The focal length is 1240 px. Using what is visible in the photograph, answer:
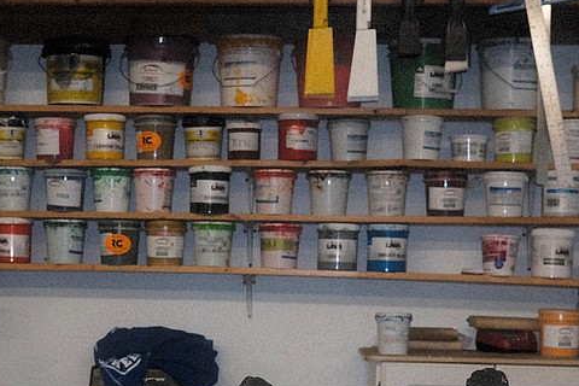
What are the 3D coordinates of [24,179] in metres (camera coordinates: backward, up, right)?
(-3.92, 0.05, -0.85)

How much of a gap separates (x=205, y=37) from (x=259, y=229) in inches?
25.6

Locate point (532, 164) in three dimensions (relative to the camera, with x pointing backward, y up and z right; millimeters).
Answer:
(-3841, 82, 733)

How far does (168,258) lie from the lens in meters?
3.91

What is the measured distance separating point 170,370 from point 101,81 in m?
0.95

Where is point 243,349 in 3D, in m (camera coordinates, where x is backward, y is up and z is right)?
(-4.13, -0.52, -0.16)

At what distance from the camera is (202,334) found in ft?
13.3

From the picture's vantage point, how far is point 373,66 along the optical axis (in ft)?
8.31

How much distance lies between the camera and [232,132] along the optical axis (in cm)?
389

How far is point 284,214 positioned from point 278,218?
28 millimetres

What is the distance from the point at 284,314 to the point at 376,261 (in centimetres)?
42

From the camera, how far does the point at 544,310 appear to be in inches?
151

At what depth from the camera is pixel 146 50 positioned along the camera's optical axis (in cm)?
387

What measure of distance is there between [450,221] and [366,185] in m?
0.41

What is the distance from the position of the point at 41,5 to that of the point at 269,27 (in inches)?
28.0

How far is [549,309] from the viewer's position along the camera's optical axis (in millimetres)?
3858

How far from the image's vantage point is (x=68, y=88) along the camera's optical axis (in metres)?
3.88

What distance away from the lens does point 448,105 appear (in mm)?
3929
